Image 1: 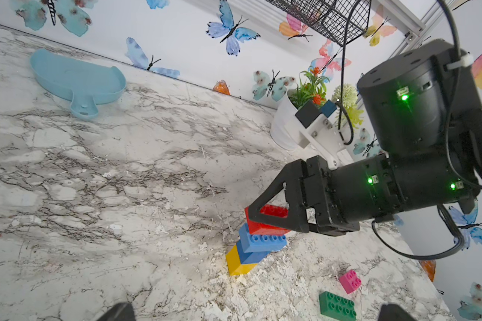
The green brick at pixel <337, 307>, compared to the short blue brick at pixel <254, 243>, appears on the right side in the image.
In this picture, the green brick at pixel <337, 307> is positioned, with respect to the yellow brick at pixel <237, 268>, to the right.
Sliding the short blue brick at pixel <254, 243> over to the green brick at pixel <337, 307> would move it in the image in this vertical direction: down.
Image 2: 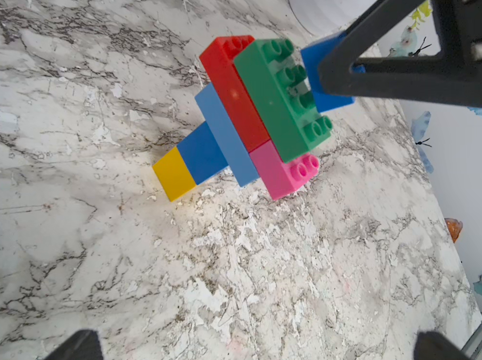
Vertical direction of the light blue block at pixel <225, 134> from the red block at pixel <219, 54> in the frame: down
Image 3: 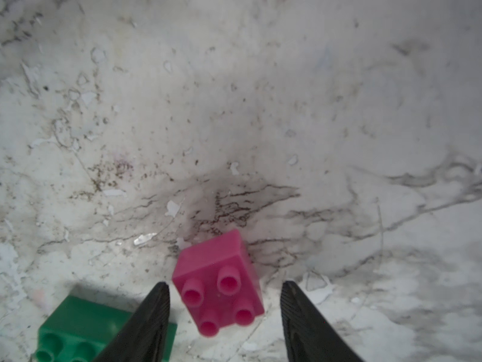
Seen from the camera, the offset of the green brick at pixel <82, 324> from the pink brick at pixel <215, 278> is 6.7 centimeters left, 3.0 centimeters down and 1.8 centimeters forward.
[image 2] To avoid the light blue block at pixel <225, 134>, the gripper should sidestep right.
